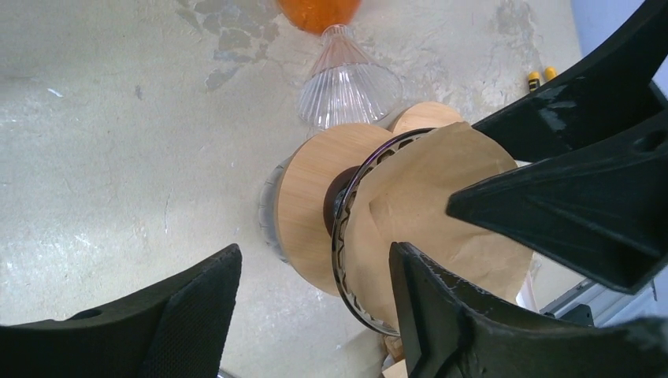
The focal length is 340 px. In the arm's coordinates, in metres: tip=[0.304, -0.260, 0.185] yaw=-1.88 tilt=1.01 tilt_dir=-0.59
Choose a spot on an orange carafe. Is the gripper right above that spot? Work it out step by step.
Orange carafe: at (309, 21)
Where the gripper would land: (281, 242)
Gap right in the picture ≈ 0.045 m
Gap up in the picture ≈ 0.205 m
Picture right, in the arm's axes = (cos(yaw), sin(yaw)) = (cos(-1.88), sin(-1.88)) = (-0.304, -0.953)
Picture up, in the arm's axes = (-sin(yaw), cos(yaw)) = (0.953, -0.304)
Move = gap right × picture right + gap up × picture up = 0.045 × (-0.304, -0.953) + 0.205 × (0.953, -0.304) = (0.182, -0.105) m
Target = tip + move = (0.304, -0.260) + (0.182, -0.105) = (0.486, -0.365) m
Length of the move = √(0.182² + (-0.105)²) = 0.210 m
Lined up (within 0.02 m)? 0.210 ≥ 0.02, so no
